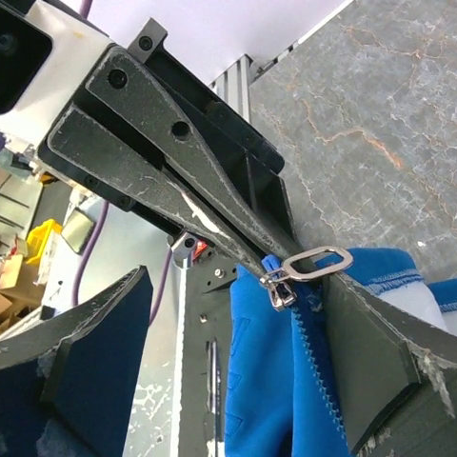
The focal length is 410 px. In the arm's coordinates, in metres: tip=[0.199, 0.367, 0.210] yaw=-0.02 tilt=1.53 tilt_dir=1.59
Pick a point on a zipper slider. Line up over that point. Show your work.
Zipper slider: at (275, 280)
Going straight down, the gripper lands at: (437, 386)
Gap right in the image ≈ 0.014 m, after correcting for the viewing angle (in raw pixels, the point is left of the landing spot)
Gap up in the image ≈ -0.005 m, after correcting for the viewing angle (in raw pixels, the point is above the landing spot)
Image right, in the arm's axes = (cos(yaw), sin(yaw)) = (cos(-0.02), sin(-0.02)) = (1.000, -0.020)
Image up, in the arm's axes = (-sin(yaw), cos(yaw)) = (0.020, 1.000)
Move = gap right * image right + gap up * image up = 0.014 * (1.000, -0.020) + (-0.005) * (0.020, 1.000) = (0.014, -0.005) m
Goal = tip + move = (0.199, 0.367) + (0.014, -0.005) = (0.213, 0.362) m
Distance to move = sqrt(0.014^2 + (-0.005)^2) = 0.015 m
Lined up to begin with (within 0.02 m)? 0.015 < 0.02, so yes
